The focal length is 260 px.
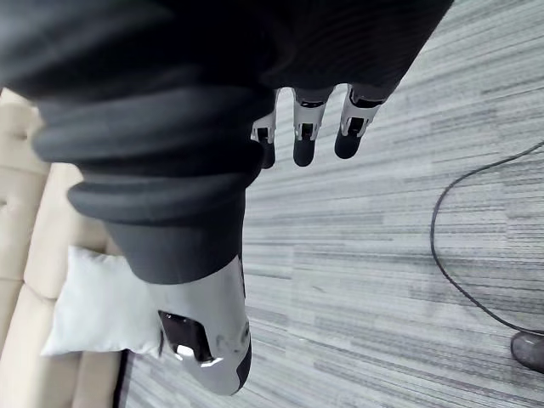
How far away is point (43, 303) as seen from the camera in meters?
1.015

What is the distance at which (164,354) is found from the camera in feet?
3.399

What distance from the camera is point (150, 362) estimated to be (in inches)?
42.79

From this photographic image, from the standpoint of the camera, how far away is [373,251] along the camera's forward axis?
64.1cm

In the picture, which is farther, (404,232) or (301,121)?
(404,232)

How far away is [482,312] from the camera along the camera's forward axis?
495 millimetres

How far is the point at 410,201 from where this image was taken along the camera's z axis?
0.612 meters

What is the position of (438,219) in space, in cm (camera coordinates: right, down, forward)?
(38.5, 1.3, 57.1)

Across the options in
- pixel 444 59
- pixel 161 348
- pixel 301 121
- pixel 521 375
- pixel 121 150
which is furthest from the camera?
pixel 161 348

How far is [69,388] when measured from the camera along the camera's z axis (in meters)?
1.017

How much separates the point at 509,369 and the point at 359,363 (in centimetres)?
27.8

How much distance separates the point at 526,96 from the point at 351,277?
0.532 metres

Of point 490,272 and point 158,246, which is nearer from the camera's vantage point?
point 158,246

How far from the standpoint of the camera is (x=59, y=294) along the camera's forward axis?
3.405 ft

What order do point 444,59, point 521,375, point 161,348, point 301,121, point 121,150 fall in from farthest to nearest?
point 161,348, point 444,59, point 521,375, point 301,121, point 121,150

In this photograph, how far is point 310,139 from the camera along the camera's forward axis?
0.172 m

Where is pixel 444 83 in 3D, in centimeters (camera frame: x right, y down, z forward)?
(43.2, -31.5, 61.6)

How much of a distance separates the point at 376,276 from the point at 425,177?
26.3cm

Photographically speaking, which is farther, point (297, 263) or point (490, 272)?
point (297, 263)

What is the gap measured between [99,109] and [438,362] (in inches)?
27.18

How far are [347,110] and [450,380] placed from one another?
2.035ft

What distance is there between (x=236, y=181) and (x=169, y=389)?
1179 mm

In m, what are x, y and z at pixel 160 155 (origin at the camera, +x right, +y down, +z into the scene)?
(-0.019, -0.010, 0.046)
